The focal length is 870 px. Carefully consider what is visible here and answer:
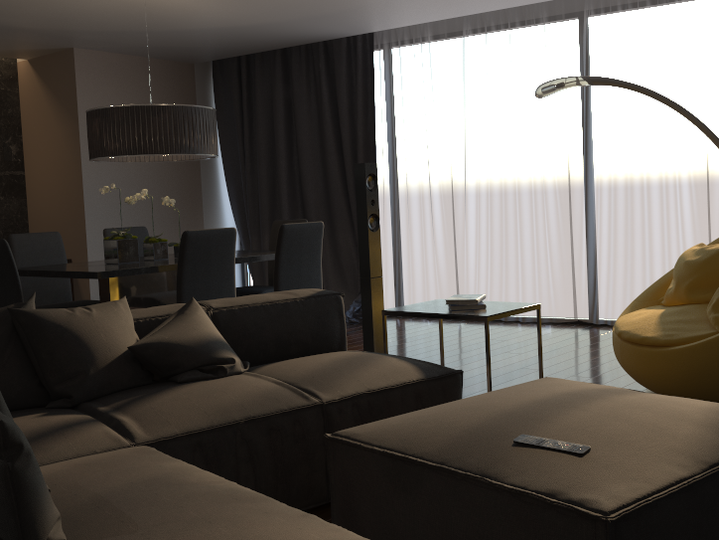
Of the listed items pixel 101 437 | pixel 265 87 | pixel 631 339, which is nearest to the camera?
pixel 101 437

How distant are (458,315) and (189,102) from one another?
5572 millimetres

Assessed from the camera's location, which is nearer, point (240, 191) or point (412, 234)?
point (412, 234)

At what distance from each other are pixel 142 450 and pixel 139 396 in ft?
1.69

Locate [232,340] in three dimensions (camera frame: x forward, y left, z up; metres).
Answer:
(3.73, 0.53, -0.30)

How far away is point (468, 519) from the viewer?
85.2 inches

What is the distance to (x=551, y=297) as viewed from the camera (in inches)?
279

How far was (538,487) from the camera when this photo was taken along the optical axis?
6.68 ft

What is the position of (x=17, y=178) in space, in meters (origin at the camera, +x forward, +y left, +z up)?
(8.32, 3.14, 0.85)

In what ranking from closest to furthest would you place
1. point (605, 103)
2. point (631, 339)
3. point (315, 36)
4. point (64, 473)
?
1. point (64, 473)
2. point (631, 339)
3. point (605, 103)
4. point (315, 36)

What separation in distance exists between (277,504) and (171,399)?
3.53 ft

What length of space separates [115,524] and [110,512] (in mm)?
81

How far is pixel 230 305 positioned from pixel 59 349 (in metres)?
0.86

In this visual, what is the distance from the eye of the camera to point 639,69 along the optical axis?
21.4ft

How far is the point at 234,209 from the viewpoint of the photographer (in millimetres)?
8978

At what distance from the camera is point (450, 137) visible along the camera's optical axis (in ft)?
24.6

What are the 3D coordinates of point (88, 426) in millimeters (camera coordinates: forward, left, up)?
(2788, 832, -480)

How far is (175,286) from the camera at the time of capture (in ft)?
19.1

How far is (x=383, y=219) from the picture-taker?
807cm

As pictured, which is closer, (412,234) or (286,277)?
(286,277)

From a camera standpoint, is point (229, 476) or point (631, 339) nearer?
point (229, 476)

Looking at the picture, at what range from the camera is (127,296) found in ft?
18.2

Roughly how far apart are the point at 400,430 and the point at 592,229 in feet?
15.3
